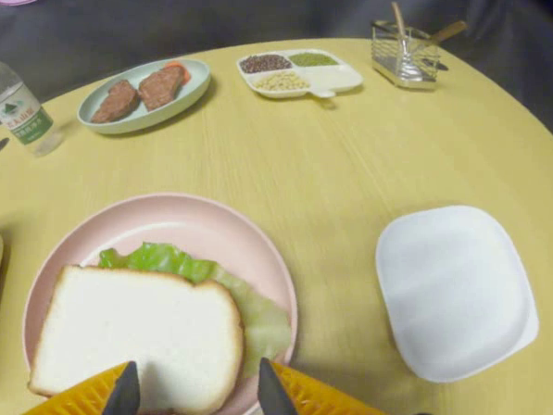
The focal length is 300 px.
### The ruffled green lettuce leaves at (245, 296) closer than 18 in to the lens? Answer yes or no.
Yes

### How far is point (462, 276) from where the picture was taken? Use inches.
About 8.1 in from the camera.

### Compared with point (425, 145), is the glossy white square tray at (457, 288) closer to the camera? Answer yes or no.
Yes

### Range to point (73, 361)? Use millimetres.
Estimated at 141 mm.

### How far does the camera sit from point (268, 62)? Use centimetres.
Depth: 43.0 cm.

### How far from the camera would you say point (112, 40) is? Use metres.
Roughly 0.519 m from the viewpoint.

